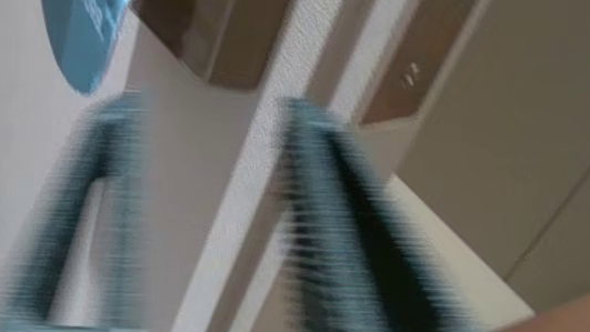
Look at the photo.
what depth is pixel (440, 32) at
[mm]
228
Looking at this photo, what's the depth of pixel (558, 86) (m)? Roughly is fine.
0.82
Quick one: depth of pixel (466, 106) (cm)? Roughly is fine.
91
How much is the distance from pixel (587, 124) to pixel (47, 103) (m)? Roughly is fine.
0.61
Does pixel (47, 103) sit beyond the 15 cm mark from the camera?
yep
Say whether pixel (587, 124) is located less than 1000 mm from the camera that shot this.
yep
